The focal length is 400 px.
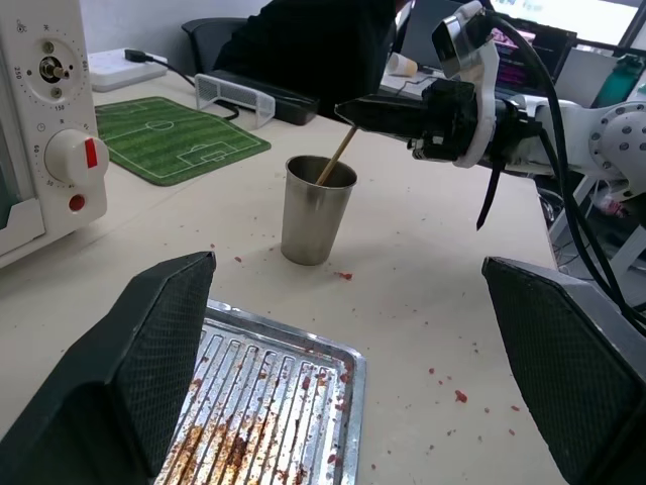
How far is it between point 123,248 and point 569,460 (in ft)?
1.10

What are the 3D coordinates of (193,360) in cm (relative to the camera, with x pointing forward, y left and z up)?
(8.5, 2.7, -2.5)

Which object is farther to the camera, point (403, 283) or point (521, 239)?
point (521, 239)

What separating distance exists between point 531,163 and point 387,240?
0.500 feet

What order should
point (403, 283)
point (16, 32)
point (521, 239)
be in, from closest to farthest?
point (16, 32) → point (403, 283) → point (521, 239)

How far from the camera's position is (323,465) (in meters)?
0.21

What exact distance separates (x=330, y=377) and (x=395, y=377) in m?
0.05

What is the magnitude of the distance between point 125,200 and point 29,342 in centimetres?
18.0

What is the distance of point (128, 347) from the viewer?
0.200ft

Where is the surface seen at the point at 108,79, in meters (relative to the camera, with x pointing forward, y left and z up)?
(0.626, 0.333, 0.263)

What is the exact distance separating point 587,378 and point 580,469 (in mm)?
15

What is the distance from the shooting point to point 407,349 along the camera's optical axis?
0.29 metres

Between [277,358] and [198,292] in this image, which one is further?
[277,358]

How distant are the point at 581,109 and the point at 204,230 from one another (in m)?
0.34

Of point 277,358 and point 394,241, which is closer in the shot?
point 277,358

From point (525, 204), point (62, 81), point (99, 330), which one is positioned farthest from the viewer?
point (525, 204)

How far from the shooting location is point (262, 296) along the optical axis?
0.31 m

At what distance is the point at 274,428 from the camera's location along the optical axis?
224mm

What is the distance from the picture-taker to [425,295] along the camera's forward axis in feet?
1.16

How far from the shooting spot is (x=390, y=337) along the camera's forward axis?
0.30m

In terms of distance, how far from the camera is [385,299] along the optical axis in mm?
338

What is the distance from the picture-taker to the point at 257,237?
1.241 feet

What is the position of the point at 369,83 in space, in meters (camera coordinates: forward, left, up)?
(0.848, -0.111, 0.347)
